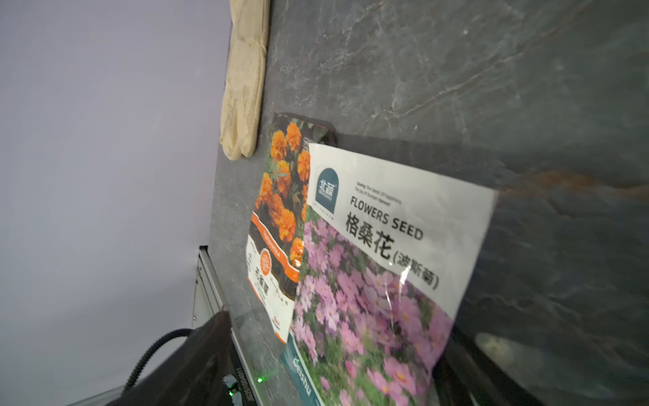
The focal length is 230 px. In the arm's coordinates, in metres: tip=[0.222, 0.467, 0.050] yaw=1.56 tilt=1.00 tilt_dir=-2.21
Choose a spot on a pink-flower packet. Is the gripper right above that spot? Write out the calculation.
Pink-flower packet: pixel (372, 298)
Going straight down, the gripper lands at: (375, 308)
Error right in the picture: about -0.002 m
Error up in the picture: about 0.004 m
Picture right, in the arm's axes = (cos(yaw), sin(yaw)) = (cos(1.56), sin(1.56)) = (0.011, 1.000)
Picture up, in the arm's axes = (-sin(yaw), cos(yaw)) = (-1.000, 0.011)
Move = error right * picture right + error up * picture up = -0.002 * (0.011, 1.000) + 0.004 * (-1.000, 0.011) = (-0.004, -0.002) m
New position = tip + move = (0.222, 0.467) + (-0.004, -0.002) = (0.218, 0.465) m
Distance to move = sqrt((-0.004)^2 + (-0.002)^2) = 0.004 m
Lined up (within 0.02 m)? 0.004 < 0.02, so yes
